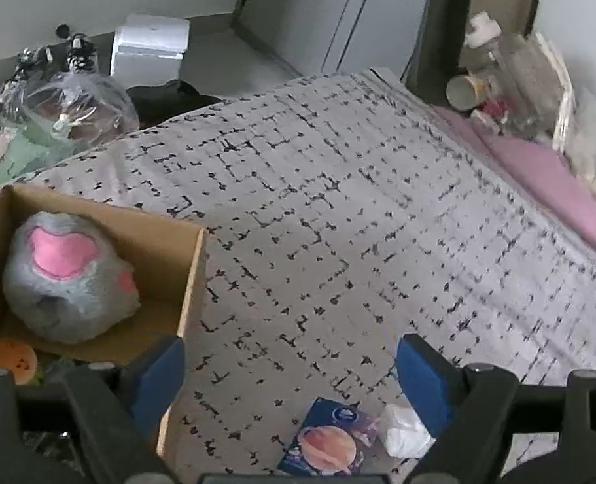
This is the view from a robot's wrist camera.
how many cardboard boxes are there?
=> there's one cardboard box.
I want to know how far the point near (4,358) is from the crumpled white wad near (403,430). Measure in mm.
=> It comes to 278 mm.
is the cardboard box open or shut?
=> open
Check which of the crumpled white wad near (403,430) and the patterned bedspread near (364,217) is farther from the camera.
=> It would be the patterned bedspread.
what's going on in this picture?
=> a gripper is over a surface covered in white cloth with dark broken lines, with a box holding a grey and pink plush on the left and a small dark blue packet near the front.
